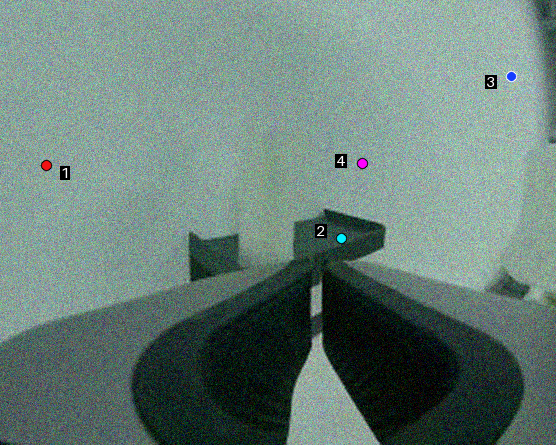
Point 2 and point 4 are 17.2 cm apart.
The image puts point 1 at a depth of 19.9 cm.
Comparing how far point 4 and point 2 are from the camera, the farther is point 4.
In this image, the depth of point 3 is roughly 107.0 cm.
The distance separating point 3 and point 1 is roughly 162.4 cm.
